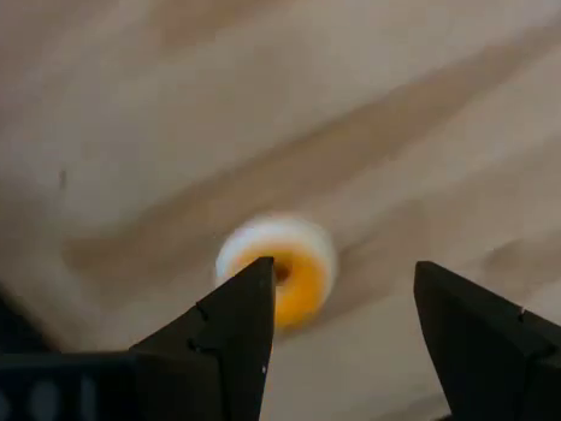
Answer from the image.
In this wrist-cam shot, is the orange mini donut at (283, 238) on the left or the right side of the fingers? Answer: left
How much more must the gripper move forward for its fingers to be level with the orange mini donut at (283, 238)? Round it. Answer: 7 cm
